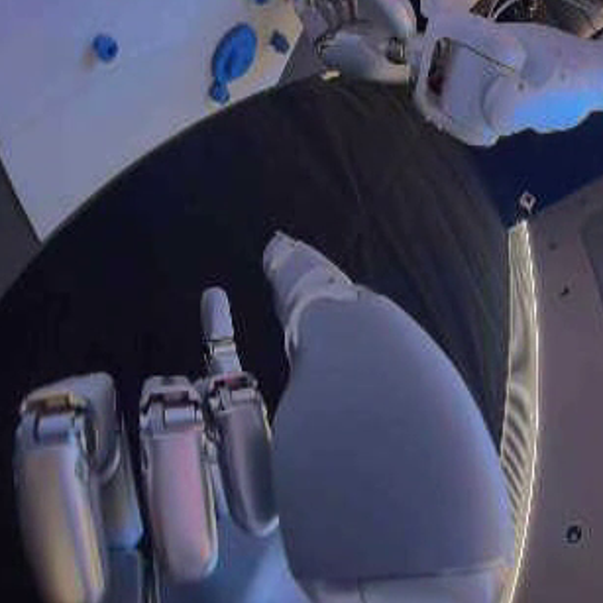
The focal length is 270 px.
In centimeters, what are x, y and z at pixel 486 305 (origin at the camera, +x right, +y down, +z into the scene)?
(110.7, -1.7, 136.9)

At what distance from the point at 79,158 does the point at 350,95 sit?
4.141ft

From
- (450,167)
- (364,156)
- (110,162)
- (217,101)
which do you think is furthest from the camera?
(450,167)

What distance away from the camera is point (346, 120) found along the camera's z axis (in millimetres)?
1038

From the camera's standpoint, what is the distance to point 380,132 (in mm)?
1185

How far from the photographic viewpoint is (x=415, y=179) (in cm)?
124.8

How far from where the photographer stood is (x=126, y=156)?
22.8 cm

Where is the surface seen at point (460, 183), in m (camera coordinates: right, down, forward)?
(1.113, -0.695, 1.630)

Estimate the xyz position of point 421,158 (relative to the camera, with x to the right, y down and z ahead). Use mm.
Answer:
(685, -676, 1375)

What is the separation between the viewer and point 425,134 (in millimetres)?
1533

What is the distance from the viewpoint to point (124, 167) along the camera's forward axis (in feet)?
0.78

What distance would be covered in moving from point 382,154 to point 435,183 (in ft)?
1.52

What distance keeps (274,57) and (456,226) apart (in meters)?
1.41

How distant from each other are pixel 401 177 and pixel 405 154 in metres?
0.20

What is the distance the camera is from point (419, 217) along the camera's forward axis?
1161 mm

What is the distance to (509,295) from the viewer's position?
168.7 cm

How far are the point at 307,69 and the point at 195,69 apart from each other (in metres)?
0.29

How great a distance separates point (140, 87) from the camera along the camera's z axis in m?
0.18

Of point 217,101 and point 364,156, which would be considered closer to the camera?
point 217,101

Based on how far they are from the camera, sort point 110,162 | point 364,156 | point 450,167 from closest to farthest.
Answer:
1. point 110,162
2. point 364,156
3. point 450,167

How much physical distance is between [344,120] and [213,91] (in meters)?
0.91

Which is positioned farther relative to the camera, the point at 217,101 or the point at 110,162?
the point at 217,101
